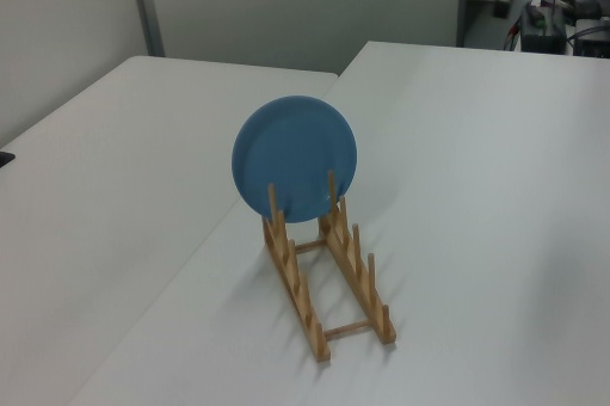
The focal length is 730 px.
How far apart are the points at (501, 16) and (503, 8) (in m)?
0.015
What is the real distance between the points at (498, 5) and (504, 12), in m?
0.013
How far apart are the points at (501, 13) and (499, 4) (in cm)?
1.4
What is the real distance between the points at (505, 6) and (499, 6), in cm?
0.8
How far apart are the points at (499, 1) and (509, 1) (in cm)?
1.4
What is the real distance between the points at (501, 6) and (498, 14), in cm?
1.7
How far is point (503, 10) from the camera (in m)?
0.982
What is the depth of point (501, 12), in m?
0.985
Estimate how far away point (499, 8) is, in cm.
98.5
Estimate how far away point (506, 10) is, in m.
0.988
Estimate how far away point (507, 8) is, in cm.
98.6
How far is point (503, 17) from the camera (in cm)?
99.5
